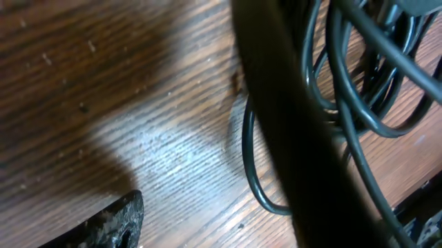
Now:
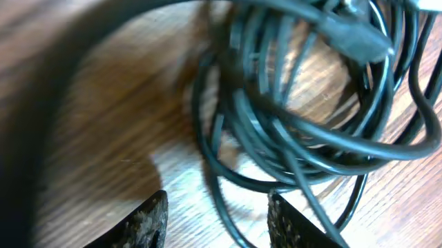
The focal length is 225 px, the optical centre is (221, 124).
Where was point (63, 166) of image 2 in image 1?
[110, 88]
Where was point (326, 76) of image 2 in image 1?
[352, 47]
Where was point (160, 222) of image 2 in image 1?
on the gripper
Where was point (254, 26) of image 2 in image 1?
out of view
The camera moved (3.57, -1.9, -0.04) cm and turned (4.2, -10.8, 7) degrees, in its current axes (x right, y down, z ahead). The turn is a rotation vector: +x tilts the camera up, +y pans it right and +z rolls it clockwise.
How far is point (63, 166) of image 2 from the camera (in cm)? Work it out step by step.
In image 1: (110, 88)
Lens distortion: small
Corrected for the turn = (110, 88) rotated by (-4.2, 10.8, -7) degrees = (157, 117)
Disparity in x = 157 - 63 = 94 px
Pixels from centre = 157 - 221 = -64 px
Depth = (focal length * move right - pixels from centre * move ahead) / disparity = (225 * 3.57 - (-64) * (-0.04)) / 94 = (803.25 - 2.56) / 94 = 800.69 / 94 = 8.5 cm
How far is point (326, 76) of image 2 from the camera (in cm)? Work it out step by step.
In image 1: (352, 47)
Lens distortion: small
Corrected for the turn = (352, 47) rotated by (-4.2, 10.8, -7) degrees = (400, 36)
Disparity in x = 400 - 326 = 74 px
Pixels from centre = 400 - 221 = 179 px
Depth = (focal length * move right - pixels from centre * move ahead) / disparity = (225 * 3.57 - 179 * (-0.04)) / 74 = (803.25 - (-7.16)) / 74 = 810.41 / 74 = 11.0 cm
